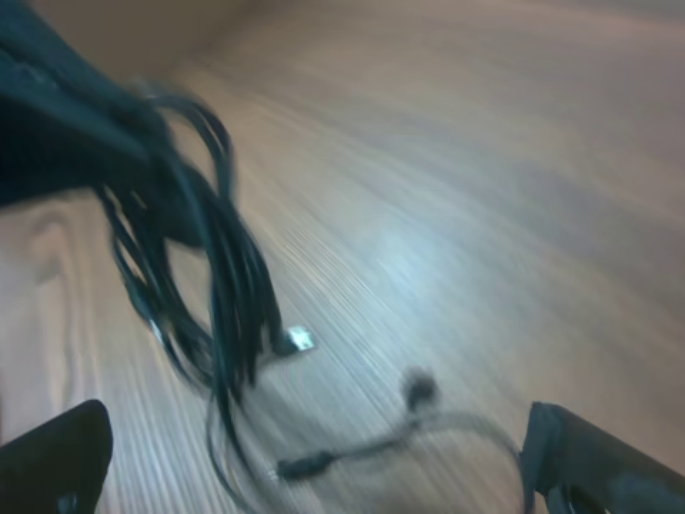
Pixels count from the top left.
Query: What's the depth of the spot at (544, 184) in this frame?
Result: Somewhere near 34.1 centimetres.
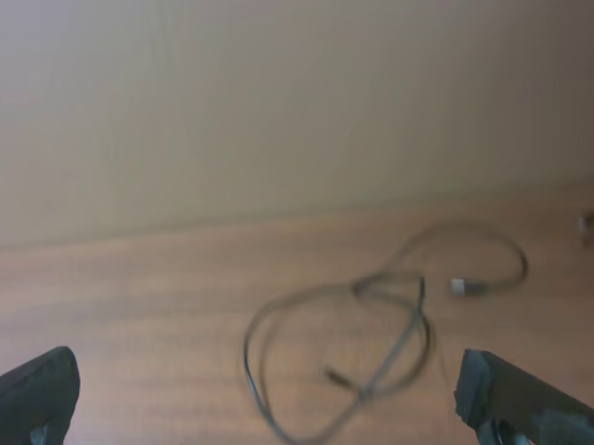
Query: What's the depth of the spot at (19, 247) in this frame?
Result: Somewhere near 70.9 centimetres.
